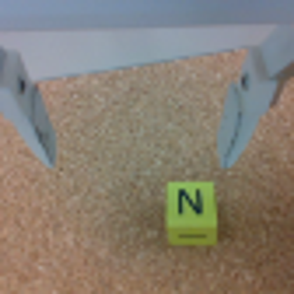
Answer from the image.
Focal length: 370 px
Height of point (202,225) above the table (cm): 3
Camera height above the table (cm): 27
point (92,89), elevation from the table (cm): 0
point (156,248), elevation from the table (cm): 0
